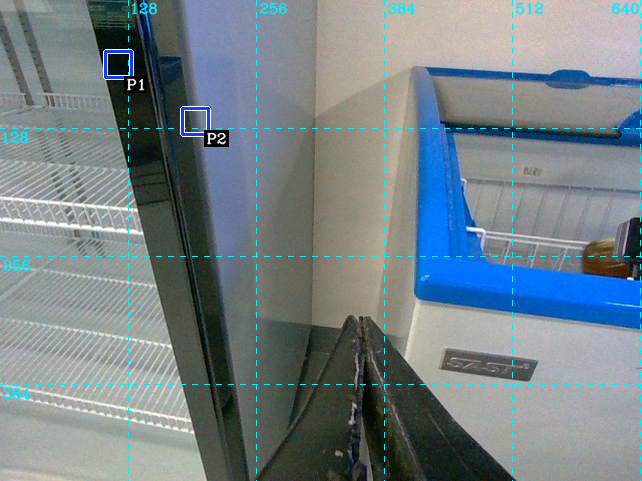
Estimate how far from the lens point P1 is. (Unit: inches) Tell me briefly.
It's about 9.2 in away.
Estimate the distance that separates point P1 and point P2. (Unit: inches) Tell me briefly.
It comes to 2.4 in.
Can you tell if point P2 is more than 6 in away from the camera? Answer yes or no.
yes
